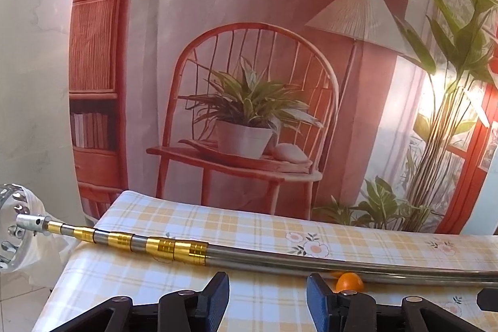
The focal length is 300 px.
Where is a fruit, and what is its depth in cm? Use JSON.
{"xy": [348, 282], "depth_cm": 34.1}
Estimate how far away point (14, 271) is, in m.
0.357
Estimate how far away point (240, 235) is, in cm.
44.1
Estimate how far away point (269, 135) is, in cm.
72.2
